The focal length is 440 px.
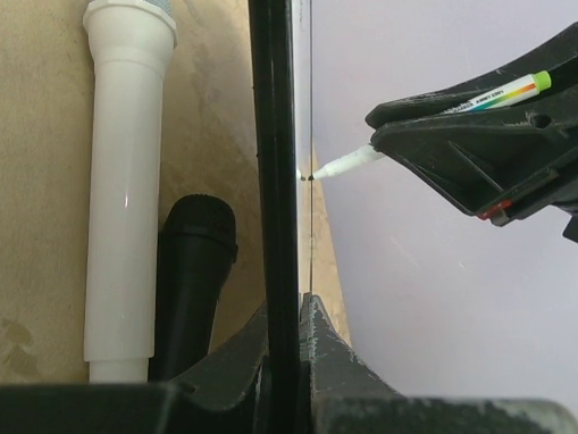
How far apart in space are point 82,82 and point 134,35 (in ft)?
0.131

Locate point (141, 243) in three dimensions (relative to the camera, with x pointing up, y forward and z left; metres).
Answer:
(-0.013, 0.224, 0.073)

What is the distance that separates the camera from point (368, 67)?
668 millimetres

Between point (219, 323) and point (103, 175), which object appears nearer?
point (103, 175)

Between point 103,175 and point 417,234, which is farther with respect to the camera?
point 417,234

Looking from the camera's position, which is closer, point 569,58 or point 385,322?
point 569,58

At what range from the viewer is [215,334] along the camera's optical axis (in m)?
0.316

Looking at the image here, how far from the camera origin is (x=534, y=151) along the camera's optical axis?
0.732 ft

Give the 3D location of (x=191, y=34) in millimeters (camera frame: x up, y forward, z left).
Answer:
(151, 377, 81)

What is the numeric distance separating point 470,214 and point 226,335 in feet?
0.634

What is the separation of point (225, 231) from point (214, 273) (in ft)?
0.086

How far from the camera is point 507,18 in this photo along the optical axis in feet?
1.948

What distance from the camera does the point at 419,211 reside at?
63.8 centimetres

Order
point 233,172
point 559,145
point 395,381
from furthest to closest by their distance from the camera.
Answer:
point 395,381, point 233,172, point 559,145

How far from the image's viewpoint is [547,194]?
235 mm

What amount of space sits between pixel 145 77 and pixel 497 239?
20.45 inches

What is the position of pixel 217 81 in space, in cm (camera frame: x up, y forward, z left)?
(12.1, 40.4, 6.3)

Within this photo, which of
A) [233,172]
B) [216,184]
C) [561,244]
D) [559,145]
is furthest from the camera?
[561,244]

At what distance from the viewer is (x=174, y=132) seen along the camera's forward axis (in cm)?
32.5

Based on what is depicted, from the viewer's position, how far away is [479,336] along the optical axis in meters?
0.603

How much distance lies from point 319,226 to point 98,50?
412 millimetres

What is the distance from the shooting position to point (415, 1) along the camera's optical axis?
2.108 ft

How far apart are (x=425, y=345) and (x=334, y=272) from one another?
0.573ft
